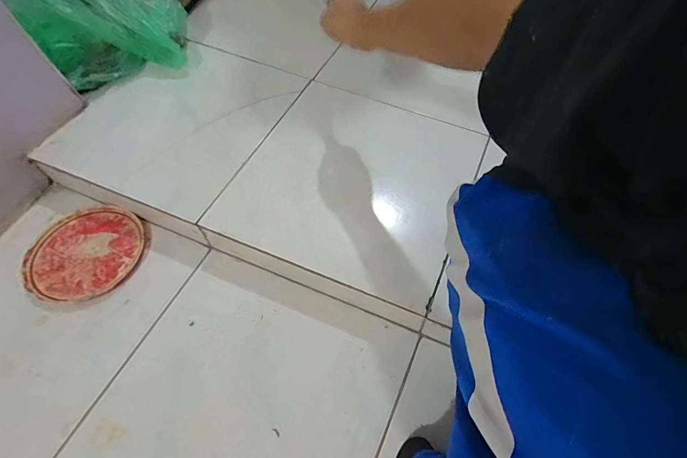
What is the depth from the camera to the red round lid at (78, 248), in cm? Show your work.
Edges: (25, 255), (144, 254)
Actual size across the view: about 20.7 cm
Size in pixels = sqrt((144 - 25)^2 + (255 - 254)^2) = 119 px
Focal length: about 380 px
Distance from the camera = focal length * actual size / size in pixels = 380 * 20.7 / 119 = 66.1 cm
